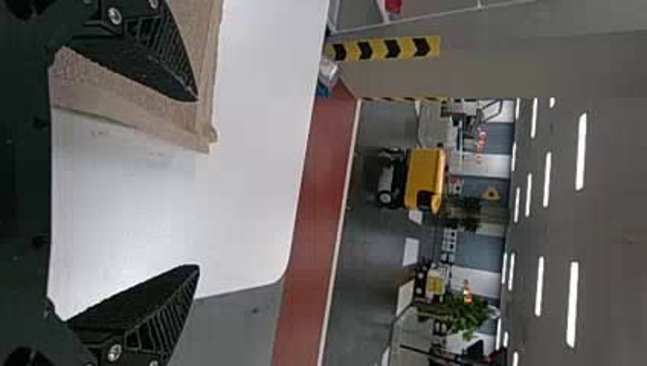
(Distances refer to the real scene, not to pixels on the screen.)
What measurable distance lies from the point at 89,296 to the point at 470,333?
909.1 centimetres

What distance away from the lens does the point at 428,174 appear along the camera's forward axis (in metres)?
3.901

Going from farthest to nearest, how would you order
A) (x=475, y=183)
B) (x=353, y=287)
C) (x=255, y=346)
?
(x=475, y=183)
(x=353, y=287)
(x=255, y=346)

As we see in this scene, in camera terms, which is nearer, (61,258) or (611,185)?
(61,258)

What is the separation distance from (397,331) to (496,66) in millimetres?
5248

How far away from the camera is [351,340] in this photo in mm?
3703

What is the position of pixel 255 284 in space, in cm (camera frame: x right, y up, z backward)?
(-9.6, -13.6, -43.7)

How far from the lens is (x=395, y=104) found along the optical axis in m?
4.728

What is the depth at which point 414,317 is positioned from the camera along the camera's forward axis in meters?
7.900

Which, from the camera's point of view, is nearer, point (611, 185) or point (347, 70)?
point (347, 70)

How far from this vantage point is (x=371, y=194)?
3.955 meters

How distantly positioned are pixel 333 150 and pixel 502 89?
1.351 m

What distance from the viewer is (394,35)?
2142 mm

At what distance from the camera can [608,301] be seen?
3.910m

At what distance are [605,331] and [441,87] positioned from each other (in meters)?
3.753

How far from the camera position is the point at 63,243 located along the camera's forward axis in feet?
0.743

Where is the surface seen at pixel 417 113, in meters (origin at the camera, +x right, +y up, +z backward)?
(1.707, 1.308, -6.362)

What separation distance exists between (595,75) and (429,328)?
8094 millimetres

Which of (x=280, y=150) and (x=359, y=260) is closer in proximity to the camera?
(x=280, y=150)

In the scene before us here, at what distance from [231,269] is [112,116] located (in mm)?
228

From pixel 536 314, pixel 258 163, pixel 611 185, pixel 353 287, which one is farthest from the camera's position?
pixel 536 314

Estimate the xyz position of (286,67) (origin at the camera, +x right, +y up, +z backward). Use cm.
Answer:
(-6.0, 16.0, -46.5)

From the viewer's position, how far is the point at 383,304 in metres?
5.117
